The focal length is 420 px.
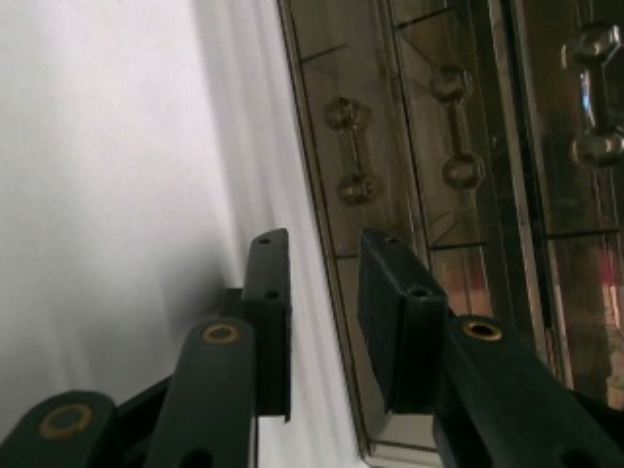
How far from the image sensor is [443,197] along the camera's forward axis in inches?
5.31

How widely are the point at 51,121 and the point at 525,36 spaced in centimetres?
11.8

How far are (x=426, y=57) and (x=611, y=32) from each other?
0.147ft

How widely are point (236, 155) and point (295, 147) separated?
0.034 meters

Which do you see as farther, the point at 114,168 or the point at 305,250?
the point at 305,250

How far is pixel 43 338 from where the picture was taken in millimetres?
68

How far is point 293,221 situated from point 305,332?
3.8 centimetres

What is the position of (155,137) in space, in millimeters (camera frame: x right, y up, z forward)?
(-35, 22, 93)

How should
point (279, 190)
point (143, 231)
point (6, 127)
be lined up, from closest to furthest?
1. point (6, 127)
2. point (143, 231)
3. point (279, 190)

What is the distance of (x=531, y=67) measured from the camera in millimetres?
118

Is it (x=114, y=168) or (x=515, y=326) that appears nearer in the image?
(x=114, y=168)

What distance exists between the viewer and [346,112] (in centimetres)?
14.0

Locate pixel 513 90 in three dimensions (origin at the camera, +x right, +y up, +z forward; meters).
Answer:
(0.056, 0.040, 0.121)

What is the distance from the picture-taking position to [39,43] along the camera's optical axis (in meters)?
0.071

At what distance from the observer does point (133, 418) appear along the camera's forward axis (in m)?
0.058

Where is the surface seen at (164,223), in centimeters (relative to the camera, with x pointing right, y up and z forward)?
(-3.3, 0.2, 9.4)

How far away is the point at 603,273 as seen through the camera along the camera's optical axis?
4.77 inches

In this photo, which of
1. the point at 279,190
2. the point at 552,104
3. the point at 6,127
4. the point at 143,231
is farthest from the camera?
the point at 279,190

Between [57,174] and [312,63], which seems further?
[312,63]

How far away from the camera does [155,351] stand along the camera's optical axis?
8.8cm

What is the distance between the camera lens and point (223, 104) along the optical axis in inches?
4.55

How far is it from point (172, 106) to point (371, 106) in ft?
0.220

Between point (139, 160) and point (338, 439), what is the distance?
0.408 feet
